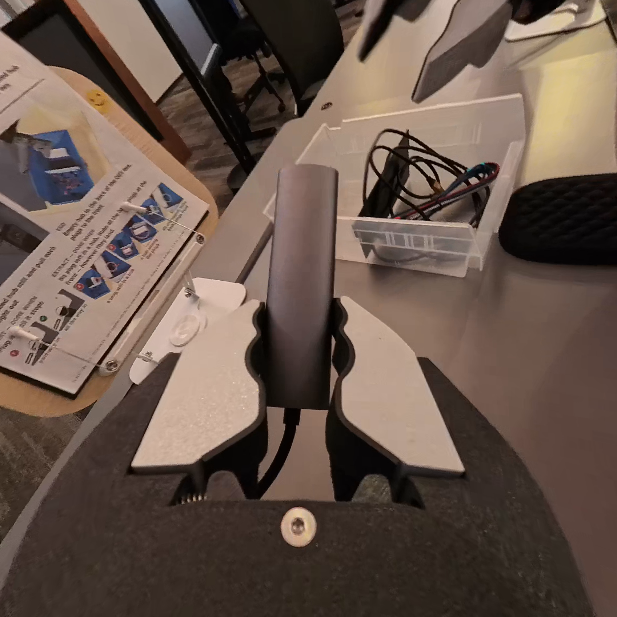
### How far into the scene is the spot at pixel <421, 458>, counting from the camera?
approx. 63 millimetres

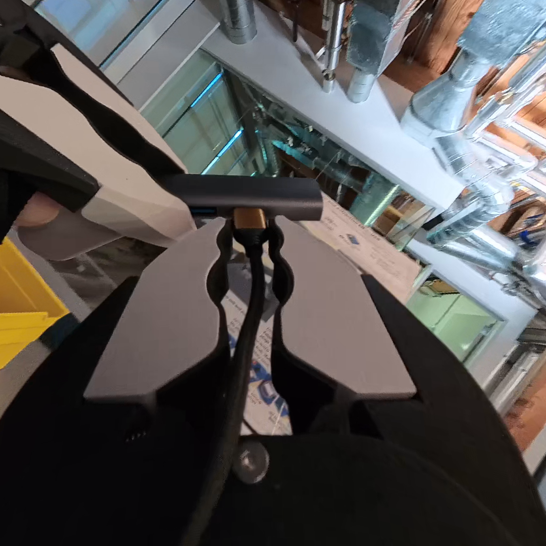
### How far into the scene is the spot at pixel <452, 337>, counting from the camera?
approx. 4504 millimetres

